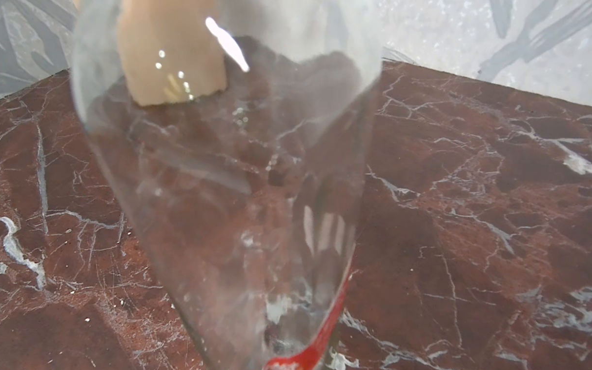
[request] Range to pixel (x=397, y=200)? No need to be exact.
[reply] approximately 299 mm
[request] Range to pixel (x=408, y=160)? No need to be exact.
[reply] approximately 335 mm
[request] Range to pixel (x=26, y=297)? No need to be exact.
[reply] approximately 237 mm
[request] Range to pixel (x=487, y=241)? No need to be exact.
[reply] approximately 266 mm
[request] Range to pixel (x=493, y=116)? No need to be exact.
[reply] approximately 380 mm
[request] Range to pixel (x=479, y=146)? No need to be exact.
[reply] approximately 346 mm
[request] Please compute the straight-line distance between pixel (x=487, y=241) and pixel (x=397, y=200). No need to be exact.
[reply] approximately 72 mm
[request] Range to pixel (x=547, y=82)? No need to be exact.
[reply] approximately 414 mm
